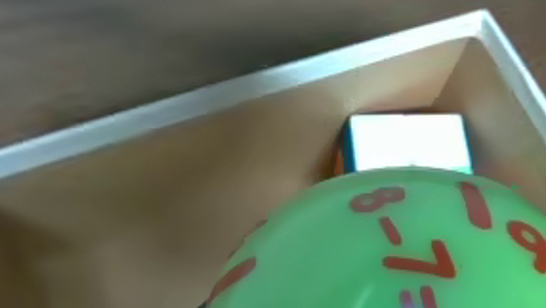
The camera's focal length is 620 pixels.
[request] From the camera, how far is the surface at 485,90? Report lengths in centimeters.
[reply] Approximately 23.1 cm
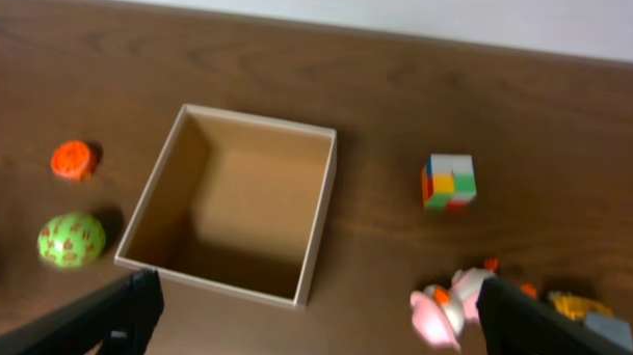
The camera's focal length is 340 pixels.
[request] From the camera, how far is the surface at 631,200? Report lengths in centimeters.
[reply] Approximately 42.3 cm
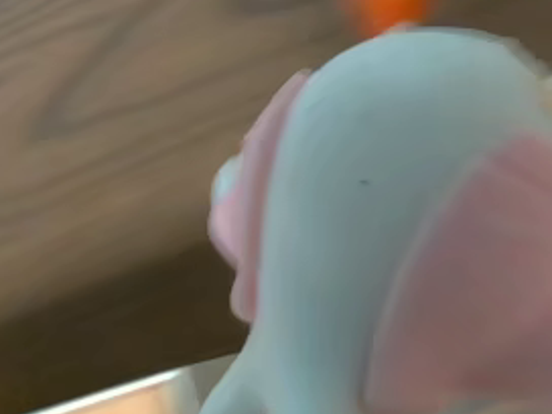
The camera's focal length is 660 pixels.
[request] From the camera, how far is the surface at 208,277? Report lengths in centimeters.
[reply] Approximately 35.1 cm
